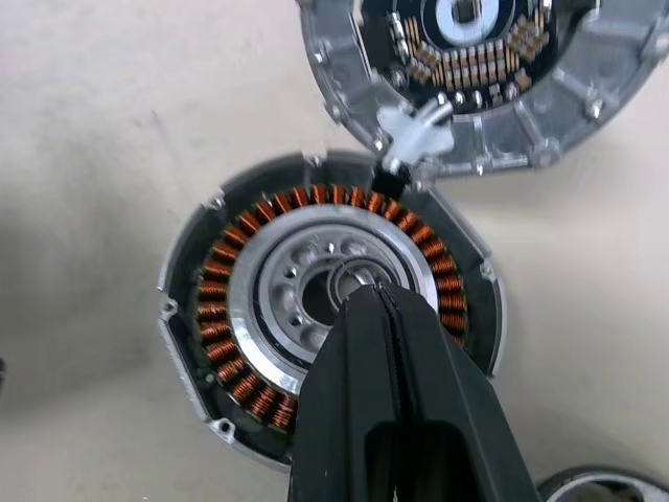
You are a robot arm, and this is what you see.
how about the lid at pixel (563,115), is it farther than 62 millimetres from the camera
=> yes
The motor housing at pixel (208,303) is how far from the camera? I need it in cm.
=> 11.4
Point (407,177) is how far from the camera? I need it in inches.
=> 5.1
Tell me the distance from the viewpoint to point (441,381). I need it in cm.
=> 6.2
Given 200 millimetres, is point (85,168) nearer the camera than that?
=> yes
